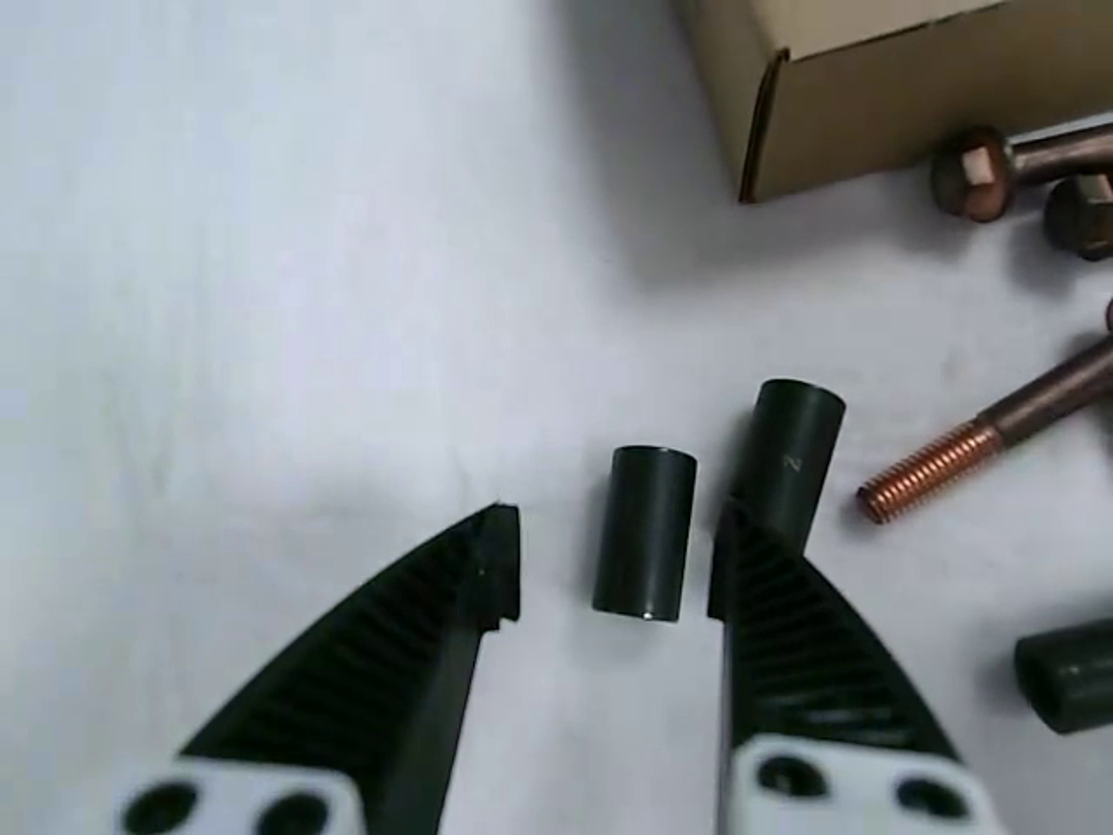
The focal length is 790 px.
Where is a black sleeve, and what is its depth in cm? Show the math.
Pixel: (646, 531)
Edge pixels: (634, 616), (657, 447)
Size in pixels = sqrt((657 - 634)^2 + (616 - 447)^2) = 171 px
True size: about 3.3 cm
Depth = focal length * true size / size in pixels = 790 * 3.3 / 171 = 15.2 cm
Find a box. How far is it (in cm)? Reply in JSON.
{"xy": [870, 87], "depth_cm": 15.1}
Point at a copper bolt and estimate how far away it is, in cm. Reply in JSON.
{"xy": [992, 437], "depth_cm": 15.7}
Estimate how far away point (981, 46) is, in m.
0.145
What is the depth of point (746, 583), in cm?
11.6
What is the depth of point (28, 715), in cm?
17.4
